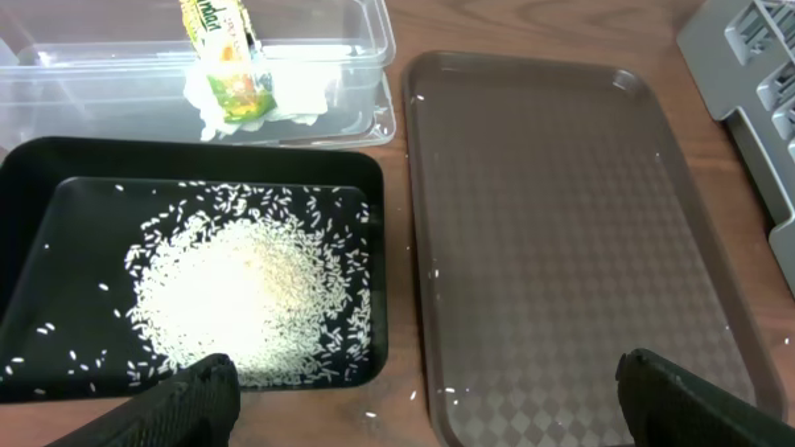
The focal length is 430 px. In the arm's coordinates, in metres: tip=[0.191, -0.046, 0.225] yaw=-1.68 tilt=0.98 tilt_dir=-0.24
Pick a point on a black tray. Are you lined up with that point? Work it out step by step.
Black tray: at (69, 224)
Spot straight below the gripper: (358, 432)
Gap right in the image ≈ -0.233 m
Gap up in the image ≈ 0.140 m
Image right, in the arm's axes = (cos(yaw), sin(yaw)) = (cos(-1.68), sin(-1.68)) = (-0.109, -0.994)
Image up, in the arm's axes = (-sin(yaw), cos(yaw)) = (0.994, -0.109)
Move = gap right × image right + gap up × image up = -0.233 × (-0.109, -0.994) + 0.140 × (0.994, -0.109) = (0.165, 0.216) m
Target = tip + move = (0.191, -0.046) + (0.165, 0.216) = (0.356, 0.170) m
Distance to move = √(0.165² + 0.216²) = 0.272 m
Lined up (within 0.02 m)? 0.272 ≥ 0.02, so no
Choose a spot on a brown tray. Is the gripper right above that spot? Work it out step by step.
Brown tray: at (576, 274)
Spot straight below the gripper: (358, 432)
Gap right in the image ≈ 0.184 m
Gap up in the image ≈ 0.130 m
Image right, in the arm's axes = (cos(yaw), sin(yaw)) = (cos(-1.68), sin(-1.68)) = (-0.109, -0.994)
Image up, in the arm's axes = (-sin(yaw), cos(yaw)) = (0.994, -0.109)
Move = gap right × image right + gap up × image up = 0.184 × (-0.109, -0.994) + 0.130 × (0.994, -0.109) = (0.109, -0.197) m
Target = tip + move = (0.191, -0.046) + (0.109, -0.197) = (0.300, -0.243) m
Distance to move = √(0.109² + (-0.197)²) = 0.225 m
Lined up (within 0.02 m)? 0.225 ≥ 0.02, so no
